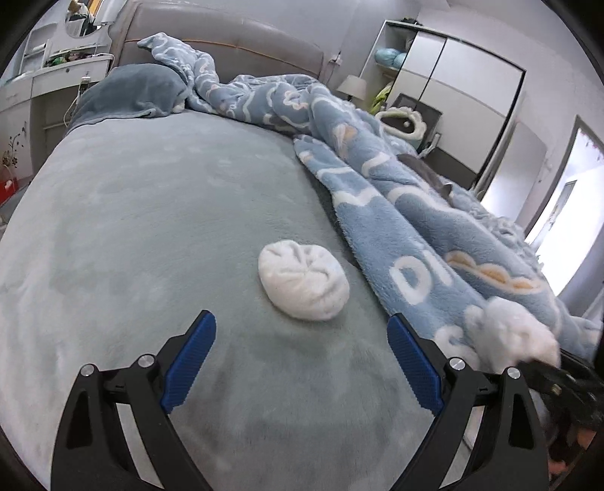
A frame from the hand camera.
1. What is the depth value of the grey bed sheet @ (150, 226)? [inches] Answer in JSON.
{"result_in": 7.1}
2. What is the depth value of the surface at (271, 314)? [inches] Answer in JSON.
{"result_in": 6.3}
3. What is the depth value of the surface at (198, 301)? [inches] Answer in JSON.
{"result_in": 5.8}
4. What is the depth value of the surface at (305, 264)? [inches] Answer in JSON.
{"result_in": 6.1}
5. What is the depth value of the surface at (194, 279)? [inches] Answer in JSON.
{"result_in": 6.3}
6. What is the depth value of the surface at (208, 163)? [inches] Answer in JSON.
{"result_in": 12.5}
